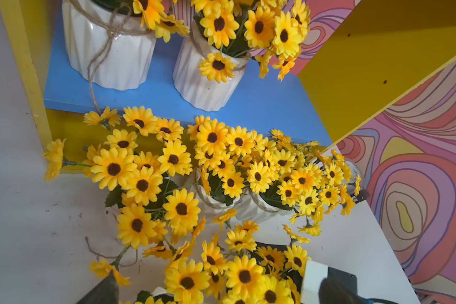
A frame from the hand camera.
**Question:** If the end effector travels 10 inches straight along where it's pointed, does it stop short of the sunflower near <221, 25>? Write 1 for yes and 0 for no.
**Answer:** 0

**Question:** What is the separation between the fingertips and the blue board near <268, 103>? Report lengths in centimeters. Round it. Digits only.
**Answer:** 36

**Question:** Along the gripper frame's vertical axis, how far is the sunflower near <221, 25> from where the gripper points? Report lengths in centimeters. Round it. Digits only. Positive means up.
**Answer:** 12

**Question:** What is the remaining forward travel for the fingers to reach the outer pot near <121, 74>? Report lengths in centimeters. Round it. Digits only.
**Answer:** 19

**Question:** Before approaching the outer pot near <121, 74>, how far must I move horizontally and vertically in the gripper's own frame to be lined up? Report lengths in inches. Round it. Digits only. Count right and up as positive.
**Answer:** -4, 3

